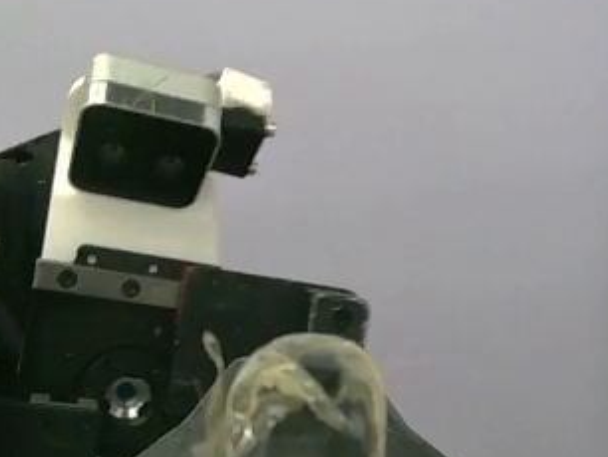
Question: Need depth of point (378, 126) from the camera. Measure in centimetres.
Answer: 75.3 centimetres

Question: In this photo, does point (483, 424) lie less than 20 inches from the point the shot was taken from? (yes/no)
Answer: No

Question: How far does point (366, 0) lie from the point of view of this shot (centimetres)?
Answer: 72.8 centimetres

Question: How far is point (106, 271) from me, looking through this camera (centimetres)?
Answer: 24.5 centimetres

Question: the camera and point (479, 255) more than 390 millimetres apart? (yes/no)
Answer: Yes

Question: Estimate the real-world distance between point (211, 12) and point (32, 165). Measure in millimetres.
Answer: 427 millimetres

